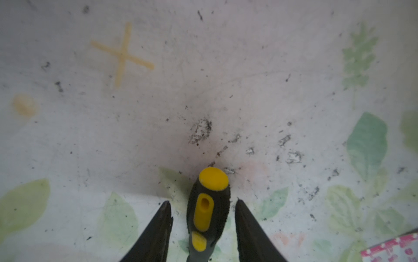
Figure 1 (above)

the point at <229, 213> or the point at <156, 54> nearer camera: point at <156, 54>
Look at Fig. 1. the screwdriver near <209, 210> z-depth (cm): 8.3
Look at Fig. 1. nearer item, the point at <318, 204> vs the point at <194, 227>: point at <194, 227>
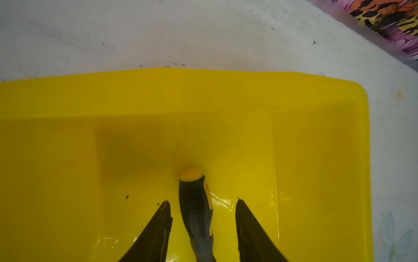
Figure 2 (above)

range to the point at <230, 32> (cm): 14.3
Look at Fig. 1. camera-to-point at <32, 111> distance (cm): 8.4
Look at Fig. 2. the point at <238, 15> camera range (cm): 14.6
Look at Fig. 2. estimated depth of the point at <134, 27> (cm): 11.7
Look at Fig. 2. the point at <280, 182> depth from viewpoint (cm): 15.1
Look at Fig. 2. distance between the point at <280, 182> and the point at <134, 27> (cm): 18.8
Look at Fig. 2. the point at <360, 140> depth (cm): 9.0
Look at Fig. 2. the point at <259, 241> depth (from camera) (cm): 6.3
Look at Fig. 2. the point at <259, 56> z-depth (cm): 15.3
